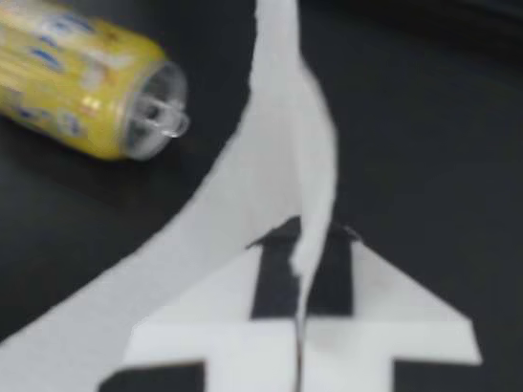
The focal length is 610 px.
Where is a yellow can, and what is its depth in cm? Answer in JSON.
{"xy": [88, 76], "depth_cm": 28.6}
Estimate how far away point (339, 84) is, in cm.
36.3
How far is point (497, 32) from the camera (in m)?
0.38
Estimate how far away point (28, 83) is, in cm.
29.4
